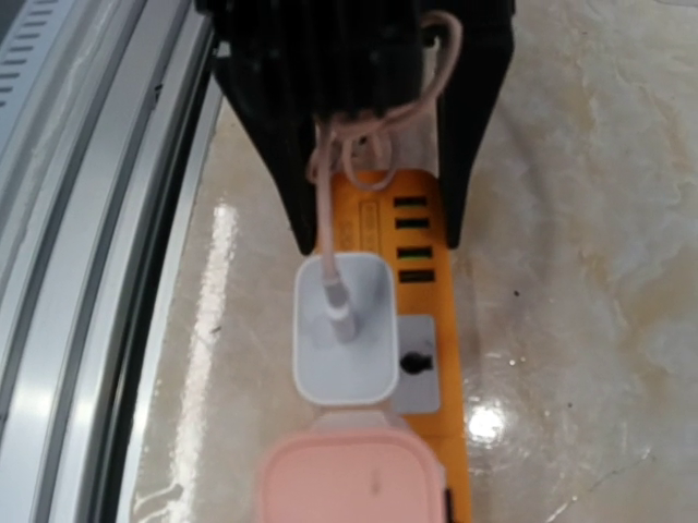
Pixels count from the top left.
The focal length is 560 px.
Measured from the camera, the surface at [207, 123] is 27 centimeters away.
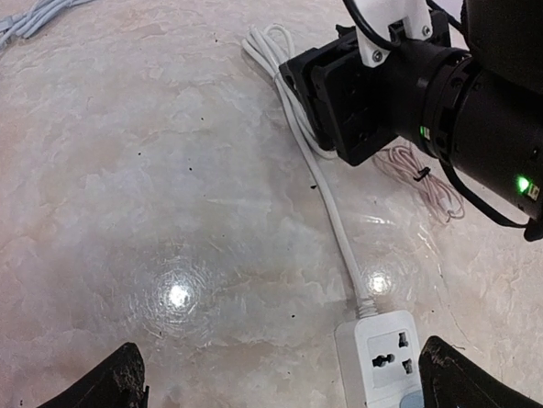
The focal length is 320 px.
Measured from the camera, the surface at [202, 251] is 22 centimeters away.
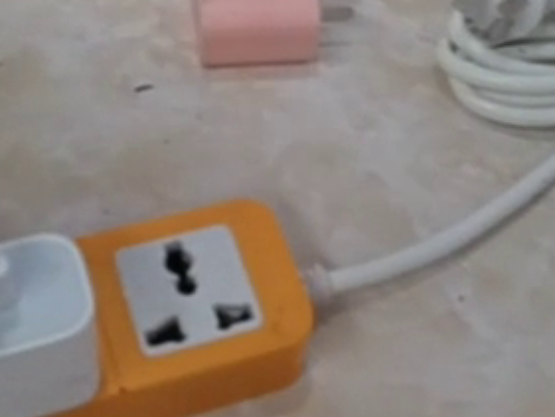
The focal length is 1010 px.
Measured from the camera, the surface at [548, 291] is 32 centimeters away.
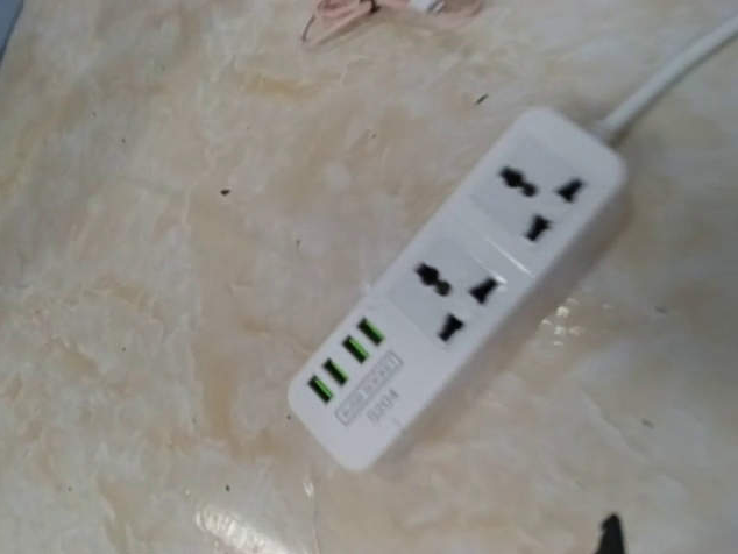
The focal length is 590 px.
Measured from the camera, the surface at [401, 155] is 28 centimeters away.
